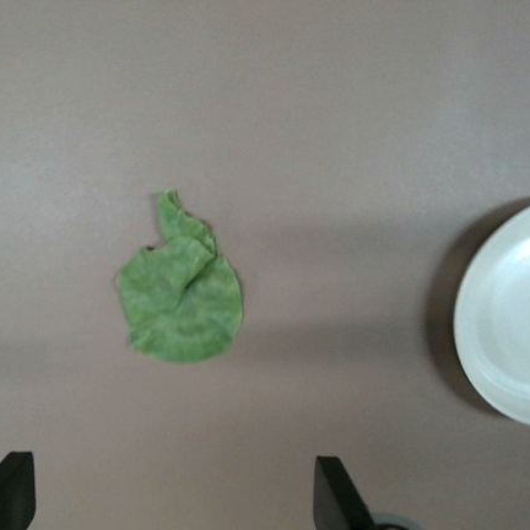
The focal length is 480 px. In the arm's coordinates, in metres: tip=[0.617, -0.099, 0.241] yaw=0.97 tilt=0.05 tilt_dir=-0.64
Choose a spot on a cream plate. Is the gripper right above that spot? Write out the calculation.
Cream plate: at (524, 307)
Where the gripper would land: (193, 331)
Gap right in the image ~ 0.282 m
Gap up in the image ~ 0.017 m
Image right, in the arm's axes = (cos(yaw), sin(yaw)) = (cos(0.97), sin(0.97)) = (0.565, 0.825)
Image up, in the arm's axes = (-sin(yaw), cos(yaw)) = (-0.825, 0.565)
Move = gap right * image right + gap up * image up = 0.282 * (0.565, 0.825) + 0.017 * (-0.825, 0.565) = (0.145, 0.242) m
Target = tip + move = (0.617, -0.099) + (0.145, 0.242) = (0.762, 0.143) m
Distance to move = sqrt(0.145**2 + 0.242**2) = 0.282 m
Lined up (within 0.02 m)? 0.282 >= 0.02, so no
